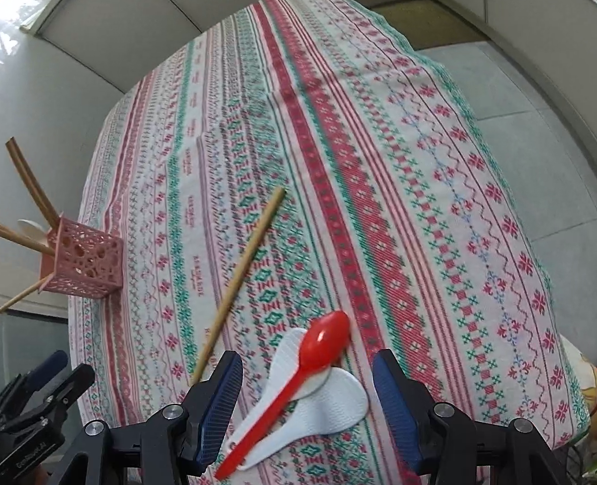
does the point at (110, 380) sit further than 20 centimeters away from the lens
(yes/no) yes
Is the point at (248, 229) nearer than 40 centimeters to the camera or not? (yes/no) yes
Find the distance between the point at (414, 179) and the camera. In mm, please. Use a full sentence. The depth of the point at (414, 179) is 202 millimeters.
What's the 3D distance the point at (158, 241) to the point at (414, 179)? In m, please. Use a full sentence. The distance of the point at (158, 241) from the point at (414, 179) is about 0.268 meters.
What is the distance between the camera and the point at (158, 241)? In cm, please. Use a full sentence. The range from the camera to the point at (158, 241) is 29.7 centimeters.
